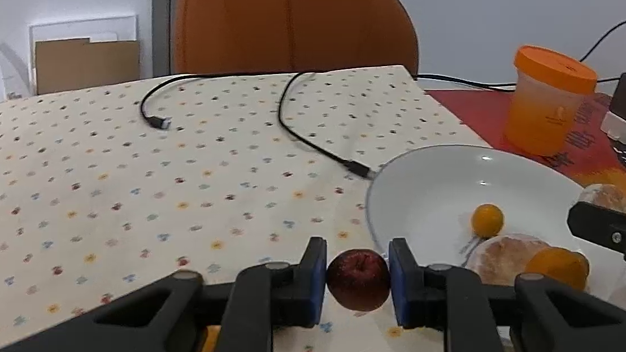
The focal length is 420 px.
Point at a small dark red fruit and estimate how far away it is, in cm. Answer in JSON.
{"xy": [358, 279], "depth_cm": 12.7}
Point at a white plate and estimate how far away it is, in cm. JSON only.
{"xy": [421, 178], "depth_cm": 31.6}
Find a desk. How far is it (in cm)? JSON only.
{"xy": [81, 178], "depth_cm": 28.0}
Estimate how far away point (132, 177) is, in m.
0.297
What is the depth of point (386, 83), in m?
0.539
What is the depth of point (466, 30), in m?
1.189
